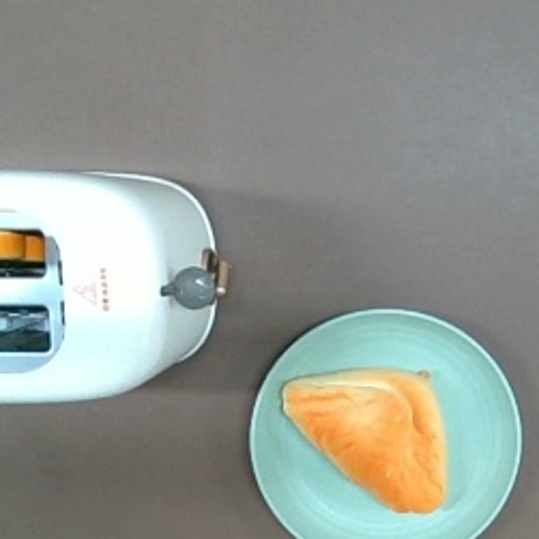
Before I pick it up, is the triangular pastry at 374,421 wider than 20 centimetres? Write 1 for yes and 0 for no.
0
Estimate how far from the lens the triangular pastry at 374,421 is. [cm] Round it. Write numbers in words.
Fifty-eight centimetres
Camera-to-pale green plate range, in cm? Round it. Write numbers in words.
Sixty-three centimetres
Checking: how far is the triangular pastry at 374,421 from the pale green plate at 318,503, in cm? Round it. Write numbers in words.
Nine centimetres
